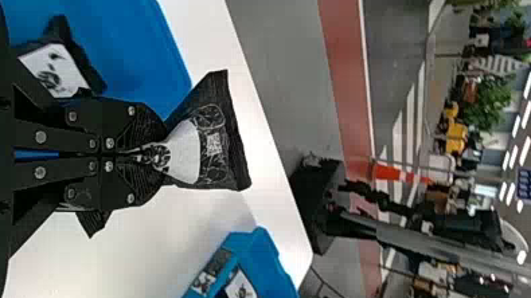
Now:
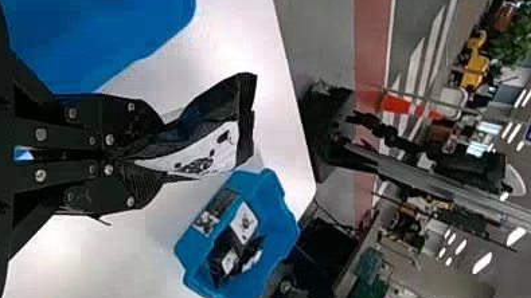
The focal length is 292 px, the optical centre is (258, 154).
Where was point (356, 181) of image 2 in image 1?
[360, 254]
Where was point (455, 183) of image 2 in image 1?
[455, 243]
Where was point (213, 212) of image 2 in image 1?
[210, 272]
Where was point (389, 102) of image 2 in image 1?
[379, 171]
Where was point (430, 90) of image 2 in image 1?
[418, 158]
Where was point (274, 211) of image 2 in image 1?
[270, 273]
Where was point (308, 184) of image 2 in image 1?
[304, 248]
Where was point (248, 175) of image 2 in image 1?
[241, 235]
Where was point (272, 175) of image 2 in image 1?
[264, 233]
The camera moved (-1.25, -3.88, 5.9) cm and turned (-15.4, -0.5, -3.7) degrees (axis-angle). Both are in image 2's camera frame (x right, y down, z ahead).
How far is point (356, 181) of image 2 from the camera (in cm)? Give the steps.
In image 1: (360, 254)
Lens distortion: small
With the camera's turn undone = (360, 254) rotated by (15.4, 0.5, 3.7) degrees = (353, 178)
Shift in x = 353 − 356 = -3 px, too small to triangulate
Depth by eye ≈ 461.1 cm
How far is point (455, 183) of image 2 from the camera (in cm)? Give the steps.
In image 1: (455, 243)
Lens distortion: small
With the camera's turn undone = (455, 243) rotated by (15.4, 0.5, 3.7) degrees = (446, 174)
Shift in x = 446 − 455 = -9 px, too small to triangulate
Depth by eye ≈ 172.1 cm
